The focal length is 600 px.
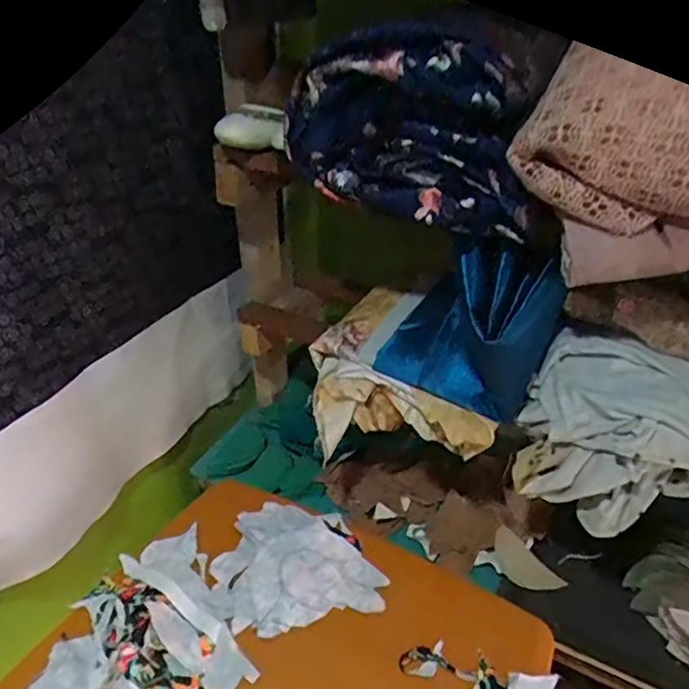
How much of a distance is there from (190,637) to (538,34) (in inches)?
27.13

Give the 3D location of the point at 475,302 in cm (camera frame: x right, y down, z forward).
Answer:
(15.2, -4.9, 69.5)

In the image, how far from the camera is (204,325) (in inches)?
39.78

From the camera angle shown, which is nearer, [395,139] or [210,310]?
[395,139]

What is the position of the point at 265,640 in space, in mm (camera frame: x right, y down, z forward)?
(-84, 316, 641)

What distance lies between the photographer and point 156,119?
31.23 inches

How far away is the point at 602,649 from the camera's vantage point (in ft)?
2.46

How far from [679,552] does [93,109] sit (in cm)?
93.1

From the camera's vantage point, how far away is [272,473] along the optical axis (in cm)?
101.1

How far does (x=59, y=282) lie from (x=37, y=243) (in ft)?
0.19

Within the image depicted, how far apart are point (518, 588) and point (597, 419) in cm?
31.5

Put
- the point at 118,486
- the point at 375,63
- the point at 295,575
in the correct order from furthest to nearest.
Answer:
the point at 118,486, the point at 295,575, the point at 375,63

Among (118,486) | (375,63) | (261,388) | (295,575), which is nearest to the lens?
(375,63)

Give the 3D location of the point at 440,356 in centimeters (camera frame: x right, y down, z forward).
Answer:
(11.5, 1.4, 72.2)

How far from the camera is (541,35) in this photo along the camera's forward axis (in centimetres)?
54.8

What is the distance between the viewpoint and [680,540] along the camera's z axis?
818mm

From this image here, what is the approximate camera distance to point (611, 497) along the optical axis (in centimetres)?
66.4

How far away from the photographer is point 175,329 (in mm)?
958

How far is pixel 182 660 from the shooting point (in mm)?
615

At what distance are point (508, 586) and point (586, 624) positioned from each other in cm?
10.4

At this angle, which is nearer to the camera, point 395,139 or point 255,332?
point 395,139

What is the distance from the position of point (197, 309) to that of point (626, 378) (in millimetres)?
649

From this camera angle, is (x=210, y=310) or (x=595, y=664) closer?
(x=595, y=664)
